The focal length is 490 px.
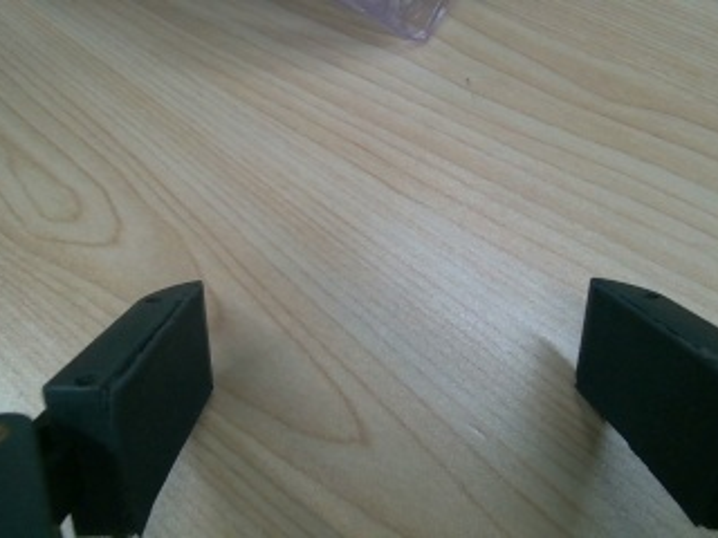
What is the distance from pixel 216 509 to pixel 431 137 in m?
0.10

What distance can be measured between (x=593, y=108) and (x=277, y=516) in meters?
0.14

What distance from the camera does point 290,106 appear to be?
142mm

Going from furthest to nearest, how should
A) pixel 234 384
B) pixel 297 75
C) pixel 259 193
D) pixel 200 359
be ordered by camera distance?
1. pixel 297 75
2. pixel 259 193
3. pixel 234 384
4. pixel 200 359

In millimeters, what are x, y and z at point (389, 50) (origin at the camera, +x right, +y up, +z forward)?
(10, 70, 155)

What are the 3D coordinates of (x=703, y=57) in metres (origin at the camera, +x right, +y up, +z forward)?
(0.109, 0.067, 0.155)

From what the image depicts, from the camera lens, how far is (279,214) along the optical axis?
0.12 m

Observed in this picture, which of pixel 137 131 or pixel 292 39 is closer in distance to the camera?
pixel 137 131

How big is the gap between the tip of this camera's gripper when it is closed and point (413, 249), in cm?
1.4

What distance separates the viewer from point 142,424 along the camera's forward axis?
63 mm

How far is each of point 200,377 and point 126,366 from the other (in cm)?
2.2

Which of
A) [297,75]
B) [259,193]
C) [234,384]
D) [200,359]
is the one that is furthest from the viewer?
[297,75]

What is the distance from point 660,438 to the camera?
0.226ft

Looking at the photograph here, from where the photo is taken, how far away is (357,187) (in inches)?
5.01

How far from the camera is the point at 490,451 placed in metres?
0.09

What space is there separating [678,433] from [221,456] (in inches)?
3.00

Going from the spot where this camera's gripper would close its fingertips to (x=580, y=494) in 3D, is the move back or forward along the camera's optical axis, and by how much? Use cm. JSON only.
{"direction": "back", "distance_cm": 2.1}

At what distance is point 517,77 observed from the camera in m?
0.15

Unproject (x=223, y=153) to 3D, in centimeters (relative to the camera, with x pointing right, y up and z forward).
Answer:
(-3.7, 3.2, 13.3)

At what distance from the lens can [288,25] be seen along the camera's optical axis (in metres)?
0.16

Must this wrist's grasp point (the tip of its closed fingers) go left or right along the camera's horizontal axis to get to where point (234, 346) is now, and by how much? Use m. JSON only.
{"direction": "left", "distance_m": 0.034}

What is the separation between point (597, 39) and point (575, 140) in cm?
4.8

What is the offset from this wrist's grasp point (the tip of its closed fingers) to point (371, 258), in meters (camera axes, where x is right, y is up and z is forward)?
(-0.004, 0.009, 0.004)

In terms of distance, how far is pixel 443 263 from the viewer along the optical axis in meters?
0.12

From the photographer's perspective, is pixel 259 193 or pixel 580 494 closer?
pixel 580 494

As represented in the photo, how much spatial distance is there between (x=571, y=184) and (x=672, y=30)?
82mm
